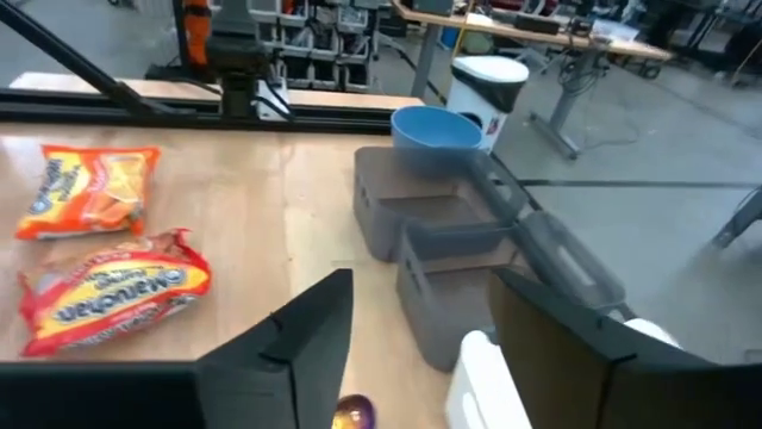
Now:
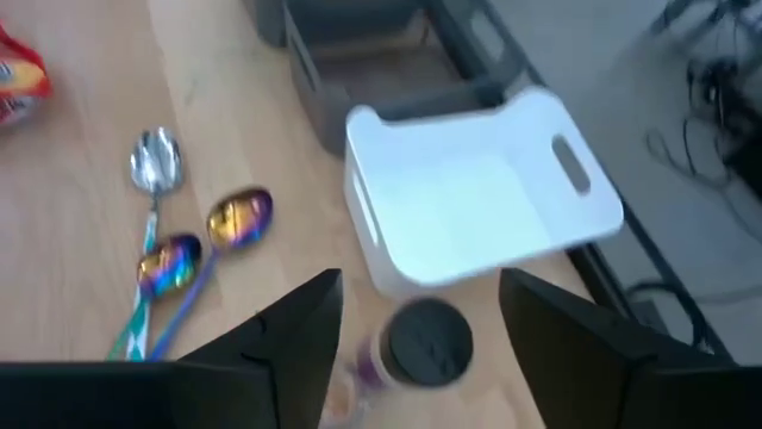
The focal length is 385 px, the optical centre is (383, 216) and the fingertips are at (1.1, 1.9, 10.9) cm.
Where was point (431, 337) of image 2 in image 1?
out of view
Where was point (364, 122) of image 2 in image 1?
[476, 342]
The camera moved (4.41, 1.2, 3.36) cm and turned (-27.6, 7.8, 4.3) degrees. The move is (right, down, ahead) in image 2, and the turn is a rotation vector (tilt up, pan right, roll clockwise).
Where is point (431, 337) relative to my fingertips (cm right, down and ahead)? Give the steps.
Same point in image 1: out of view, so can't triangulate
Depth by eye ~ 18.7 cm
Right of the camera = (x - centre x) * depth / focal length = (431 - 383) * 18.7 / 385 = 2.3 cm
Down from the camera = (y - centre y) * depth / focal length = (337 - 216) * 18.7 / 385 = 5.9 cm
From the fingertips = (right, down, depth) - fingertips = (2.3, 5.9, 18.7) - (1.1, 1.9, 10.9) = (1.2, 4.0, 7.8) cm
Between the fingers? no
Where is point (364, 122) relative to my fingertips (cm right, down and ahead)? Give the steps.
Same point in image 1: (476, 342)
Lens distortion: small
Corrected for the turn = (476, 342) rotated by (27.6, -7.8, -4.3) degrees = (421, 146)
Disparity in x = 421 - 364 = 57 px
Pixels from centre = 421 - 383 = 38 px
Depth = (focal length * move right - pixels from centre * move ahead) / disparity = (385 * 4.41 - 38 * 3.36) / 57 = (1697.85 - 127.68) / 57 = 1570.17 / 57 = 27.5 cm
Right of the camera = (x - centre x) * depth / focal length = (364 - 383) * 27.5 / 385 = -1.4 cm
Down from the camera = (y - centre y) * depth / focal length = (122 - 216) * 27.5 / 385 = -6.7 cm
From the fingertips = (right, down, depth) - fingertips = (-1.4, -6.7, 27.5) - (1.1, 1.9, 10.9) = (-2.5, -8.6, 16.6) cm
Between the fingers? no
